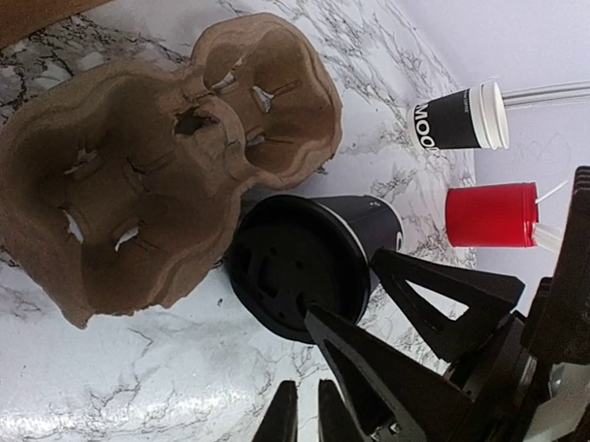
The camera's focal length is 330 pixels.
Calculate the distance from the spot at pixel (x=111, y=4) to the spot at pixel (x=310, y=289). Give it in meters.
0.204

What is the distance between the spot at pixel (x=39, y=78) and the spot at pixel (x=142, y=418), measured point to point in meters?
0.194

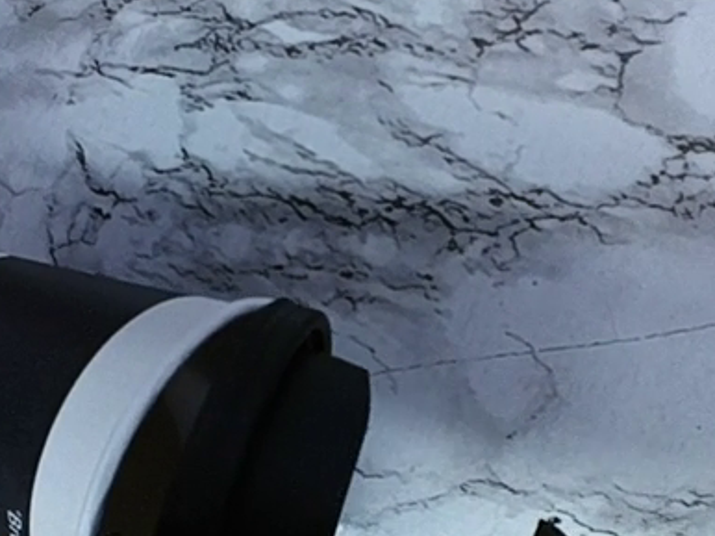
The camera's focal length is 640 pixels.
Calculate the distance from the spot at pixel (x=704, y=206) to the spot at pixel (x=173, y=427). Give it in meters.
0.145

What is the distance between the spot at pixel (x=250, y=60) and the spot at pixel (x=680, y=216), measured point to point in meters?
0.131

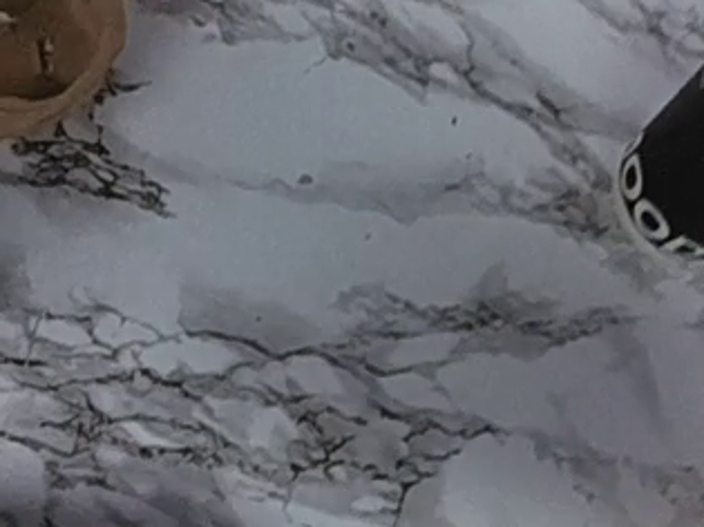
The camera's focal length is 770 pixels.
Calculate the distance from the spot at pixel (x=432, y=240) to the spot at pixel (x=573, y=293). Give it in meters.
0.066

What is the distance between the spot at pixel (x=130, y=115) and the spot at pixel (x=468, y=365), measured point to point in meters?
0.168

